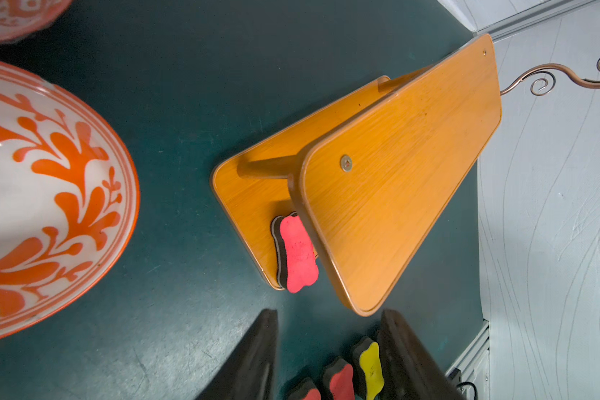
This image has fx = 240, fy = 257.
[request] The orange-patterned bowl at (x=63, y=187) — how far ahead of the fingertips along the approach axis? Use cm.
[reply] 6.8
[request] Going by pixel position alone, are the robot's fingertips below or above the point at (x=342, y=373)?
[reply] above
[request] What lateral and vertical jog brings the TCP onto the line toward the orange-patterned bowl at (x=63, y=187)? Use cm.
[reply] 16.1 to the left, then 2.2 up
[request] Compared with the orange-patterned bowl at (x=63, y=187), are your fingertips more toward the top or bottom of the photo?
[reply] bottom
